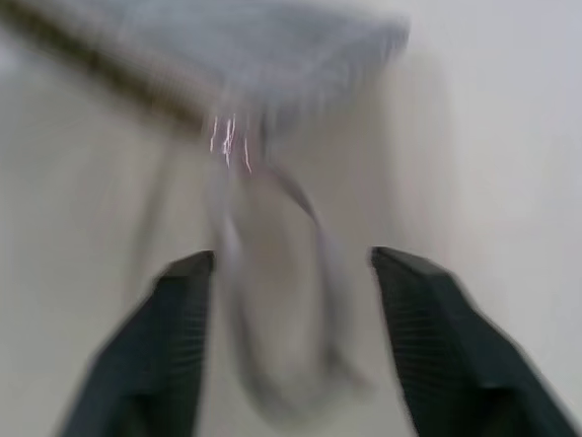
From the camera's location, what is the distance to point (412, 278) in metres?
0.081

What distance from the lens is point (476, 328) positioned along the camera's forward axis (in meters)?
0.067

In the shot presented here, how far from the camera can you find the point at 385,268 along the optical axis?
0.096m

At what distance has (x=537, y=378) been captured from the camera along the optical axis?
0.063 meters

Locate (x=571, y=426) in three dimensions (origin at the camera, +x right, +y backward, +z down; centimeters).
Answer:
(4.2, -6.0, 3.1)

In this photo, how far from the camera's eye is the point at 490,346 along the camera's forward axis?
65 mm

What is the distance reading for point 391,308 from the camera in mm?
92

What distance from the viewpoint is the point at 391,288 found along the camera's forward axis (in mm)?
92

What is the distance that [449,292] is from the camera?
0.240 feet

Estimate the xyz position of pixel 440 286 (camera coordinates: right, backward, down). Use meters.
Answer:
(0.027, -0.074, 0.013)

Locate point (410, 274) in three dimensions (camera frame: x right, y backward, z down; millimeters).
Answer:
(24, -83, 11)

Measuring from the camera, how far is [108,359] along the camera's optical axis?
6.4 cm
